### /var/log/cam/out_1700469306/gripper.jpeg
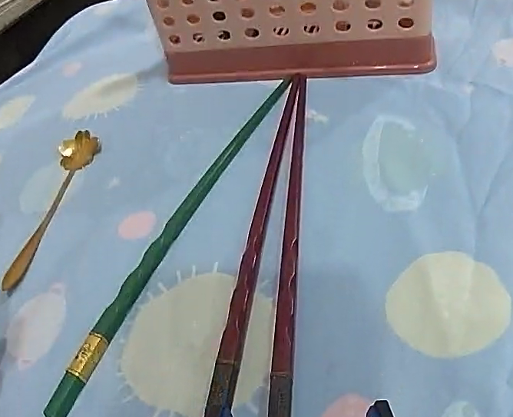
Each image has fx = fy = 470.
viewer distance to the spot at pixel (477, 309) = 15.5cm
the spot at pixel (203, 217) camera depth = 22.1cm
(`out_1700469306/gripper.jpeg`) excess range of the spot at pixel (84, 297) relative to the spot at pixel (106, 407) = 4.3cm
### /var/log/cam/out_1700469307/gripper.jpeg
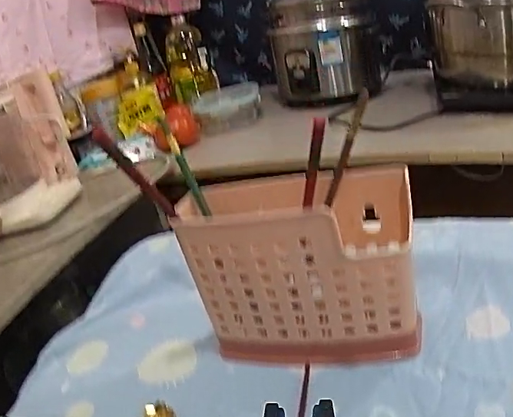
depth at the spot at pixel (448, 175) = 80.1cm
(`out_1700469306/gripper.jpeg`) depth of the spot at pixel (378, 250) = 18.5cm
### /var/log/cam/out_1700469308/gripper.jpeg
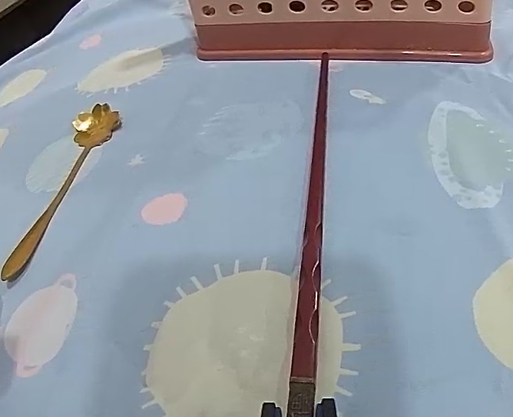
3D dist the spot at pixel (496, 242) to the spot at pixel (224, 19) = 21.2cm
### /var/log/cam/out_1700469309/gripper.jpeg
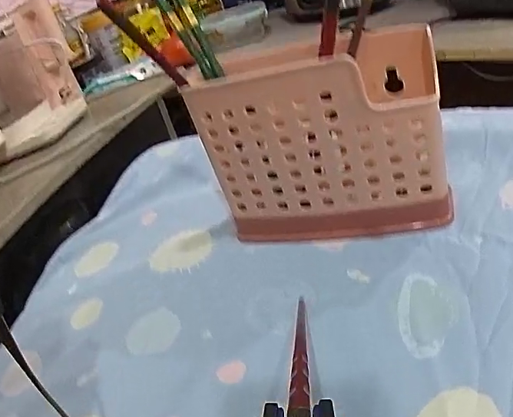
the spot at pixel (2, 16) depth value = 75.1cm
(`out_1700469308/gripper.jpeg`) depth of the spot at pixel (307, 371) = 12.7cm
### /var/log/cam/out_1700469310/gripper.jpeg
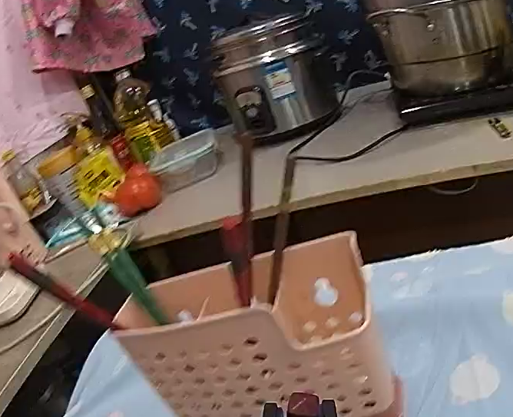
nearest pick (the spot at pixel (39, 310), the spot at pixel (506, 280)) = The spot at pixel (506, 280)
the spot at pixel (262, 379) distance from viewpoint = 31.6cm
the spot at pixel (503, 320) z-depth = 36.2cm
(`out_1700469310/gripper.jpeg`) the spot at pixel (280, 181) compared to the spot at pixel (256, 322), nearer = The spot at pixel (256, 322)
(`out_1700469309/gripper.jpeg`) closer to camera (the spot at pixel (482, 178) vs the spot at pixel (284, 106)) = The spot at pixel (284, 106)
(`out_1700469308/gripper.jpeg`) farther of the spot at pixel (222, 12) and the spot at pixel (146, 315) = The spot at pixel (222, 12)
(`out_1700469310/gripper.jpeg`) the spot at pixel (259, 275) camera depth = 35.1cm
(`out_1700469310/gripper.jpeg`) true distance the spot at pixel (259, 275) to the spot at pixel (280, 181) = 48.4cm
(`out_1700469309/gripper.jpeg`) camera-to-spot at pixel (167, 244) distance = 45.2cm
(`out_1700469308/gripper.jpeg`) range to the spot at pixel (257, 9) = 26.9cm
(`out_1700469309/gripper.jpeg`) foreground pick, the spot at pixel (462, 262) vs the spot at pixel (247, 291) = The spot at pixel (462, 262)
